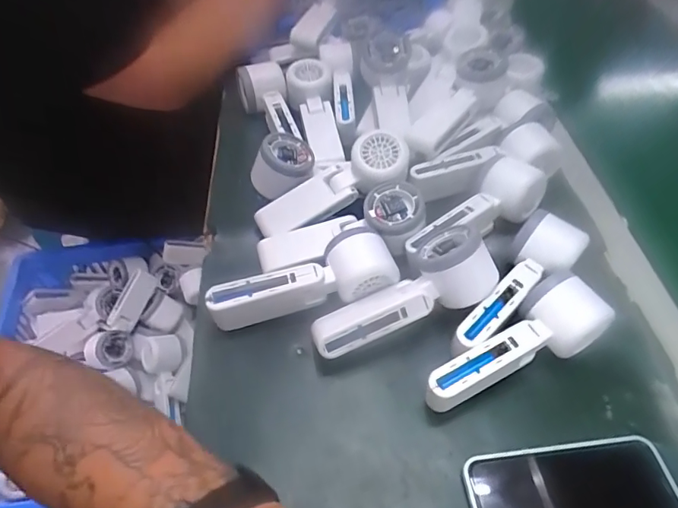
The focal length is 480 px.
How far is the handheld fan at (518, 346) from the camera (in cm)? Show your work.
Endpoints: (434, 412), (598, 297)
True size: about 16.3 cm
Apparent size = sqrt((598 - 434)^2 + (412 - 297)^2) = 200 px
Distance from the camera = focal length * true size / apparent size = 480 * 16.3 / 200 = 39.1 cm
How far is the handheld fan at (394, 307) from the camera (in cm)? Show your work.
Endpoints: (311, 333), (489, 252)
True size: about 16.7 cm
Apparent size = sqrt((489 - 311)^2 + (333 - 252)^2) = 196 px
Distance from the camera = focal length * true size / apparent size = 480 * 16.7 / 196 = 40.9 cm
